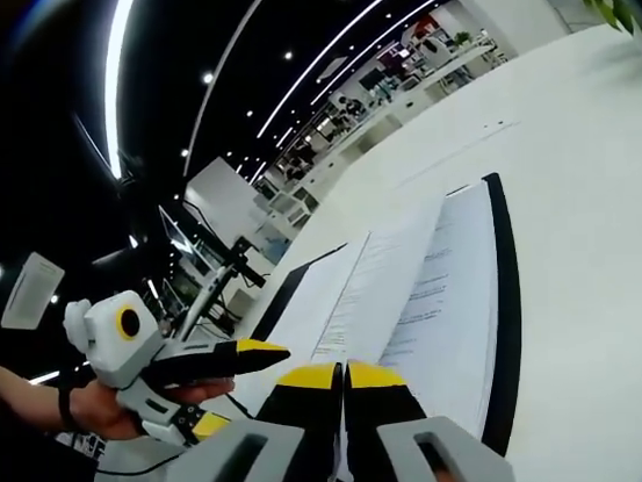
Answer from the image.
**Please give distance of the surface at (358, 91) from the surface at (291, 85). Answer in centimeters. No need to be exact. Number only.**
182

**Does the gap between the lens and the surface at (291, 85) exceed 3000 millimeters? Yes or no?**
yes

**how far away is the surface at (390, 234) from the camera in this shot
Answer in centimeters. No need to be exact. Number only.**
32

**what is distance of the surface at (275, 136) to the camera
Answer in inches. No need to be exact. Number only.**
220

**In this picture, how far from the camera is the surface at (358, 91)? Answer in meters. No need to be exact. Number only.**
5.37

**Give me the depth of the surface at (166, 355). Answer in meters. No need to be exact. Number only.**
0.18

